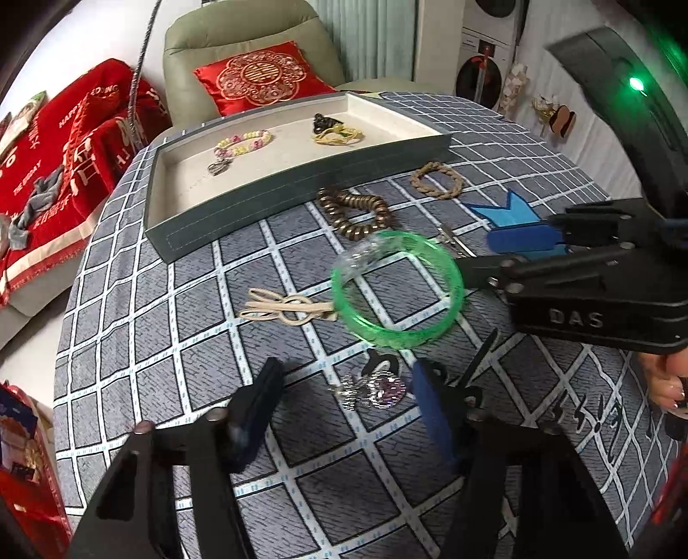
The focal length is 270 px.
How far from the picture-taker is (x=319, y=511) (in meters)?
0.087

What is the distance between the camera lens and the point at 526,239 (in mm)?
152

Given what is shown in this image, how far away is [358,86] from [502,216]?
3.034 feet

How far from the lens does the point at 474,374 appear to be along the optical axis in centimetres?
12.2

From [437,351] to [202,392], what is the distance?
4.96 inches

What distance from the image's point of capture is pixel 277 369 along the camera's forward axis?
113 millimetres

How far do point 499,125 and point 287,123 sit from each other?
0.401 metres

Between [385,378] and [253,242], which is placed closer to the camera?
[385,378]

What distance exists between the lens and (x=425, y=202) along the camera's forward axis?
8.01 inches

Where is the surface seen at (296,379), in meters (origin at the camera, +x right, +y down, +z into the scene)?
(-0.025, 0.042, 0.123)

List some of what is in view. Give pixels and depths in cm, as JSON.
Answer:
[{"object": "beige hairpin", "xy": [284, 308], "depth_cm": 14.4}, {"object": "checked tablecloth", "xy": [142, 344], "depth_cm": 13.1}, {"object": "little pink-stone brooch", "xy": [379, 389], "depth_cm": 12.0}]

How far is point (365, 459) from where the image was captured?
101 millimetres

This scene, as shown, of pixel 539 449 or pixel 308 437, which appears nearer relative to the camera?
pixel 539 449

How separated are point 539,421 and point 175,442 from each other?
0.546 feet

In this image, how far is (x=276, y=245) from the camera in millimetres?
173

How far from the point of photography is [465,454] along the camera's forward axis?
0.197ft

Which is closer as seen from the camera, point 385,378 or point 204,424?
point 204,424

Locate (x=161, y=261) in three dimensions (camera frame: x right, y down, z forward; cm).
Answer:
(-14.6, -2.6, 17.1)
